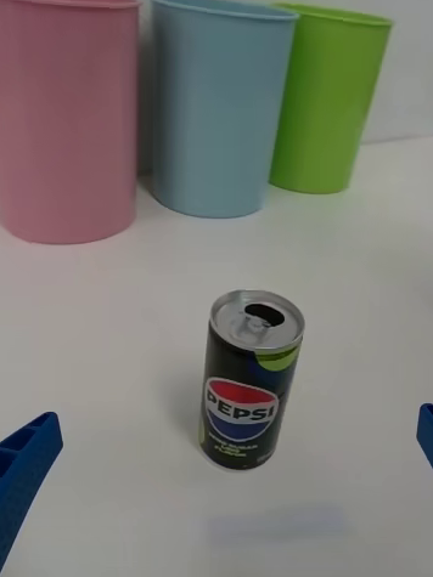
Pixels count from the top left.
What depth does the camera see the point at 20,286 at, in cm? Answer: 43.9
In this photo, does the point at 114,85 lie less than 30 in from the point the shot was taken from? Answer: yep
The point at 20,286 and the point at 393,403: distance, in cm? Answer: 33.3
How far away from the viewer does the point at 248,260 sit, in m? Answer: 0.506
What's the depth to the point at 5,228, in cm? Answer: 51.5
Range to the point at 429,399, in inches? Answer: 14.0
